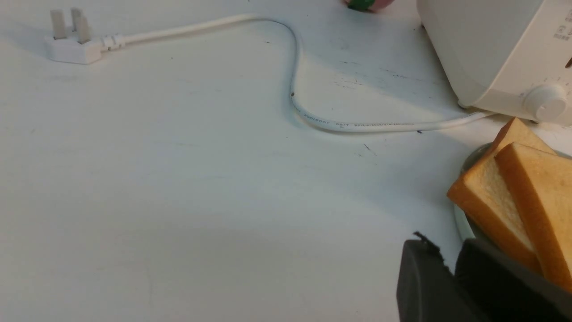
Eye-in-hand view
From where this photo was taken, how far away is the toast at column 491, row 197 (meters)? ~0.231 meters
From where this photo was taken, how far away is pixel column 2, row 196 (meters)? ~0.201 meters
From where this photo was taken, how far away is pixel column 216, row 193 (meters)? ~0.241 meters
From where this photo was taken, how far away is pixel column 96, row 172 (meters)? ~0.226 meters
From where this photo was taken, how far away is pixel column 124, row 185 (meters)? ~0.226 meters
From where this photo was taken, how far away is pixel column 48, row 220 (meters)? ~0.199 meters
